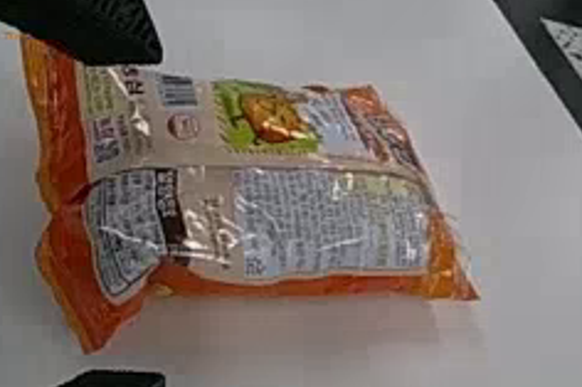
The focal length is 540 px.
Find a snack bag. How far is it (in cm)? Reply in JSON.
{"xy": [230, 186], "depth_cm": 25.2}
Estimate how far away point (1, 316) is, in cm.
23.5
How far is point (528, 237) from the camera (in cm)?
43.0
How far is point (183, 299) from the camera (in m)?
0.276
